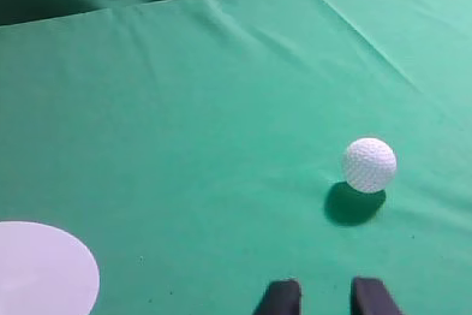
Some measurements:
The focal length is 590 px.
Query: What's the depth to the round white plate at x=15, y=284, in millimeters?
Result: About 357 mm.
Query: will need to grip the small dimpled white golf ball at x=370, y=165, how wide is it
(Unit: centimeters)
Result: About 3.8 cm.
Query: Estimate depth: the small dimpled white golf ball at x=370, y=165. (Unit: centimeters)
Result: About 41.0 cm.
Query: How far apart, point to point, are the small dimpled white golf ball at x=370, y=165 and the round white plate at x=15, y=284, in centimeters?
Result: About 23.5 cm.
